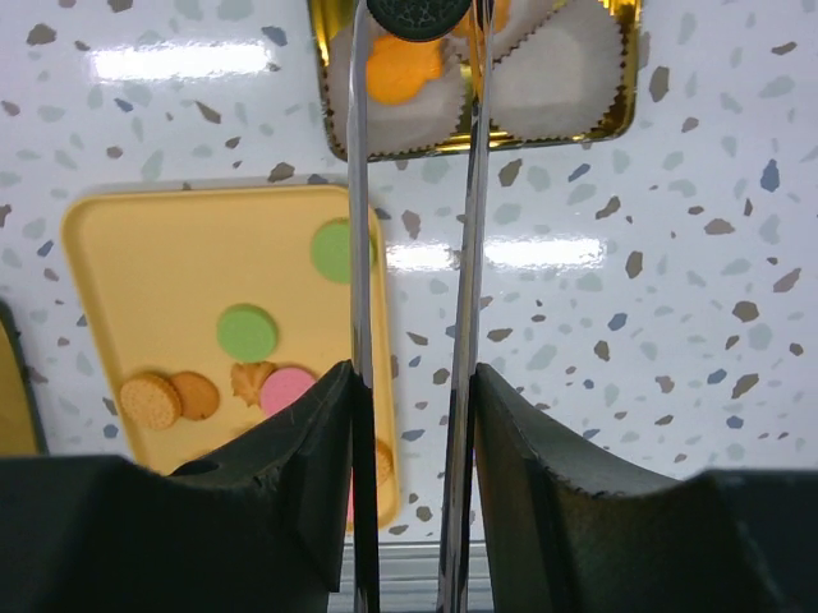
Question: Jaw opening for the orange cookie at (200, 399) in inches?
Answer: 1.1 inches

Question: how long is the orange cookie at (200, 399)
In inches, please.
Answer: 1.6 inches

